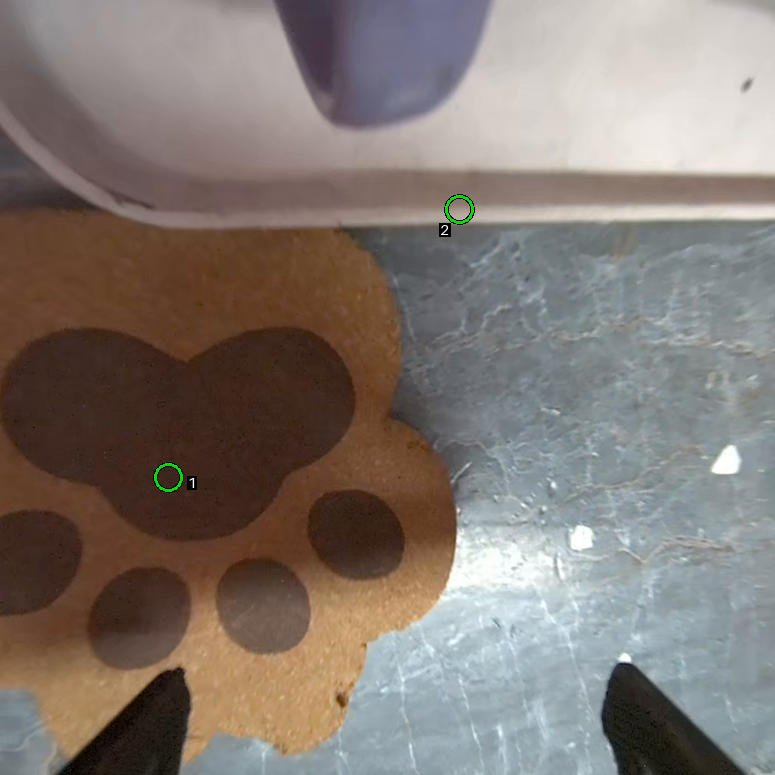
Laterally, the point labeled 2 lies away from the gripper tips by 14mm to the right.
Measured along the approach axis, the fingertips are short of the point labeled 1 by 31mm.
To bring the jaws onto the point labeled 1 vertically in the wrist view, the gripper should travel 26mm up.
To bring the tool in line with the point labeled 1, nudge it left.
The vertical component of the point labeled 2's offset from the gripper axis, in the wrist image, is 76mm up.
